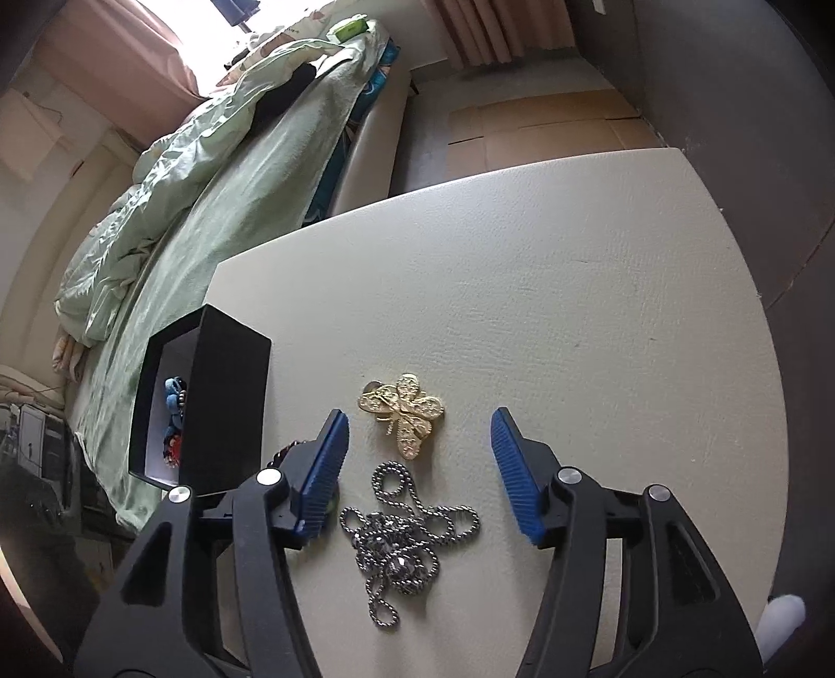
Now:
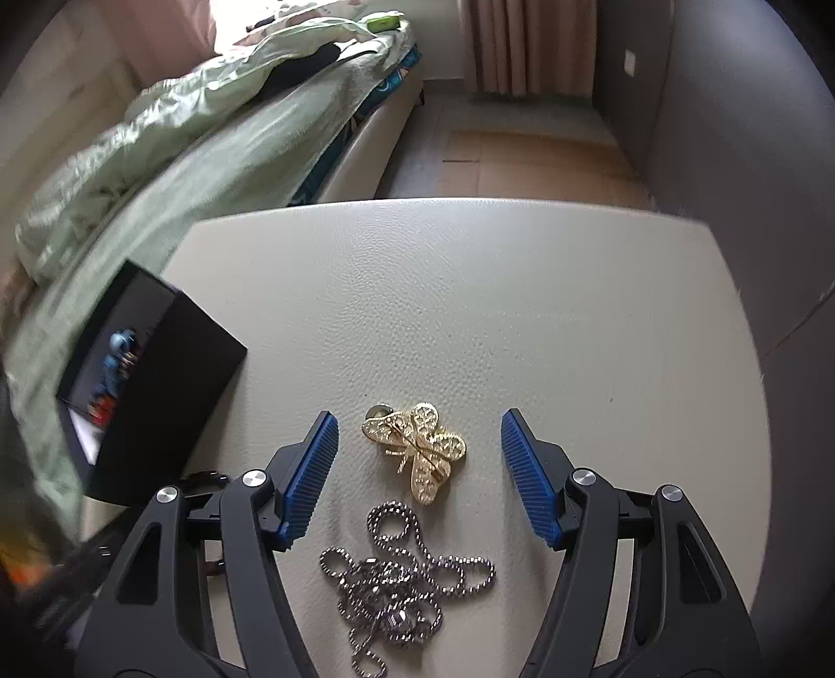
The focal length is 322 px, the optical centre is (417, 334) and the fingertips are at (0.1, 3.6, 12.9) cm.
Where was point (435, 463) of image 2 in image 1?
[416, 423]
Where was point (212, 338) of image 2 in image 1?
[242, 336]
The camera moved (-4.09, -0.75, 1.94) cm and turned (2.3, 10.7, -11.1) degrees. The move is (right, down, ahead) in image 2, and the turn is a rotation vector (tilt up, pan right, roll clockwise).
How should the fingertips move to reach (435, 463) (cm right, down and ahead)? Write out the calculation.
Same point in image 1: (416, 423)
Lens distortion: small
Without the rotation = (416, 423) rotated by (-2.3, -10.7, 11.1) degrees = (336, 431)
Shift in x = 336 - 435 = -99 px
Pixels from centre = 336 - 417 = -81 px
Depth = (focal length * move right - pixels from centre * move ahead) / shift = (322 * (-4.09) - (-81) * 1.94) / (-99) = (-1316.98 - (-157.14)) / (-99) = -1159.84 / (-99) = 11.7 cm
Right of the camera: about 0.7 cm
Down from the camera: about 5.0 cm
From the fingertips = (right, down, depth) - fingertips = (0.7, 5.0, 11.7) - (0.1, 3.6, 12.9) = (0.6, 1.4, -1.2) cm
Is that point where the fingertips would close? yes
